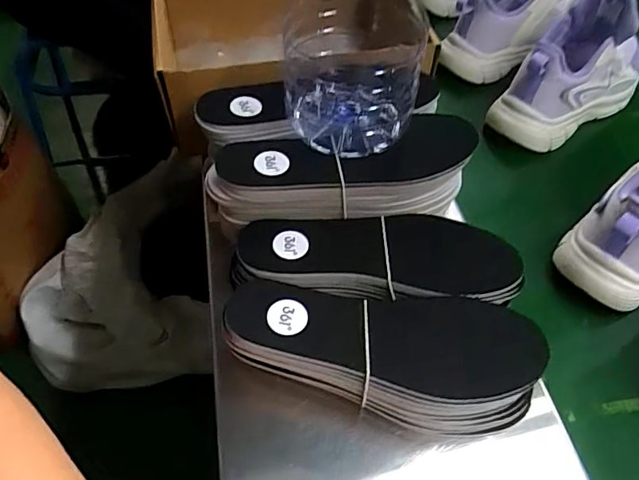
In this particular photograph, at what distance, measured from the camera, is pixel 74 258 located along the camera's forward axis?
1064 mm

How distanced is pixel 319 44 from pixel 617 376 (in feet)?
1.182

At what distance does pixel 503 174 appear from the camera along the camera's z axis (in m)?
0.579

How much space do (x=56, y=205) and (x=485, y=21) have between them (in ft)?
3.129

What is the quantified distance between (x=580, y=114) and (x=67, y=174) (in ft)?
4.272

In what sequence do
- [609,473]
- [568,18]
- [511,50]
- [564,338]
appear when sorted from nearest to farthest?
[609,473], [564,338], [568,18], [511,50]

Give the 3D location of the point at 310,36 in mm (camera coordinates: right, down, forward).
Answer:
(-7, -162, 409)

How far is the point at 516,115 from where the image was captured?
55.1 cm

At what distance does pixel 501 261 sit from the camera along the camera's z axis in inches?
14.63

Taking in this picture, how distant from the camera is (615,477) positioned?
0.371 metres

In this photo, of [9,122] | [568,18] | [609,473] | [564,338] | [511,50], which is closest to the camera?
[609,473]

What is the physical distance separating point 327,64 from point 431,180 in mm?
144

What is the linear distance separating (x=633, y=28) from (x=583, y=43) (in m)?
0.076

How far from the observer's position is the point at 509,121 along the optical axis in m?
0.561

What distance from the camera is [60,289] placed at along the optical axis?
1.070 m

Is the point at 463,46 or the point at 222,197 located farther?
the point at 463,46

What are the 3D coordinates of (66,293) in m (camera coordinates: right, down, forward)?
(-0.527, 0.112, 1.067)

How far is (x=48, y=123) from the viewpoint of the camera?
4.941 feet

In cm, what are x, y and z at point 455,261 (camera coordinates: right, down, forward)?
(10.1, 1.6, 37.9)

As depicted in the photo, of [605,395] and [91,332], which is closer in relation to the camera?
[605,395]

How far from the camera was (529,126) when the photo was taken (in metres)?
0.557

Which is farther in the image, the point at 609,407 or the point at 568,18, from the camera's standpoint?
the point at 568,18

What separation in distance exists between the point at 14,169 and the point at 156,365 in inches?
18.93
